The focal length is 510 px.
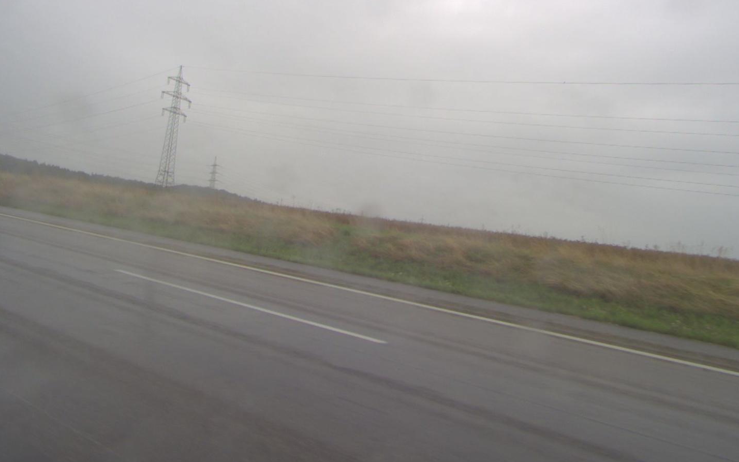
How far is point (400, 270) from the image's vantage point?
1796cm

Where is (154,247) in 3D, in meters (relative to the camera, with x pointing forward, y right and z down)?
(15.50, -6.49, 0.47)

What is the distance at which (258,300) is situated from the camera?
856cm

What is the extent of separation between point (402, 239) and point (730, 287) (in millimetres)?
10772

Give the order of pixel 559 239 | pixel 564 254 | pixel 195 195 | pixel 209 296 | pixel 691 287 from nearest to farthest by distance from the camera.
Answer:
pixel 209 296 < pixel 691 287 < pixel 564 254 < pixel 559 239 < pixel 195 195

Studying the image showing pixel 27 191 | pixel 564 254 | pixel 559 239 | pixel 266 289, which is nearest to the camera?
pixel 266 289

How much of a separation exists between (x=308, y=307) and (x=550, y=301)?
915cm

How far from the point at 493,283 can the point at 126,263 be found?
10.7 m

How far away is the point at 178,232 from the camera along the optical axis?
79.2 ft

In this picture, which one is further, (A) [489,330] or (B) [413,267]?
(B) [413,267]

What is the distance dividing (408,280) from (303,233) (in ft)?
25.5

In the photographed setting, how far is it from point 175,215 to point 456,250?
49.4 feet

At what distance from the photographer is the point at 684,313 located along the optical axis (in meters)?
14.0

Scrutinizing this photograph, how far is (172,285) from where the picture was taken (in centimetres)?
881

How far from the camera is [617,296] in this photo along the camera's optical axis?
14953mm

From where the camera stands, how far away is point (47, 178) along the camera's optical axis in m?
36.7

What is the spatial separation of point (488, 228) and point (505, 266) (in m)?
8.04

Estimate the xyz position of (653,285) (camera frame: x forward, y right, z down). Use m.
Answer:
(15.13, 8.43, 1.56)

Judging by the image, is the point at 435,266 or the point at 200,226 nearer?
the point at 435,266

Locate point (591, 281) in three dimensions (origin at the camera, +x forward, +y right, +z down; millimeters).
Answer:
(15550, 6781, 1475)

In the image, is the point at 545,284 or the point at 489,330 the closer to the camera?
the point at 489,330

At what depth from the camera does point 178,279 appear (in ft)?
31.9

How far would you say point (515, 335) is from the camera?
8511mm
